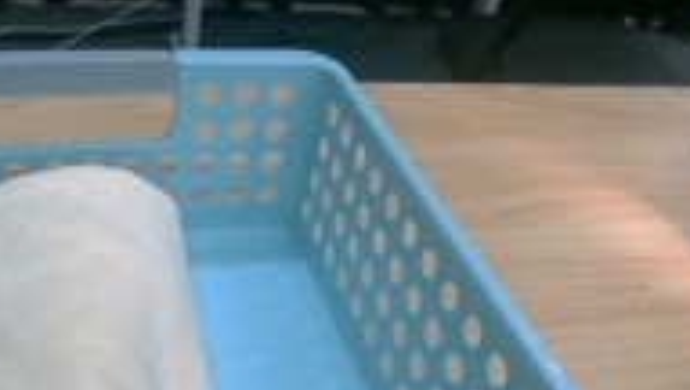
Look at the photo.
How far is the point at [456, 352] to the point at [583, 287] in inches? 6.2
Which is farther out, the point at [66, 84] or the point at [456, 113]? point at [456, 113]
Is the point at [583, 287] less than 6 in away from where the picture was taken? no
What's the depth of the point at [619, 344] in this frame in inches? 13.7
Looking at this photo, is the point at [355, 200] or the point at [258, 27] farther from where the picture was taken? point at [258, 27]
What's the camera depth reading for the point at [456, 352] in inches? 9.4
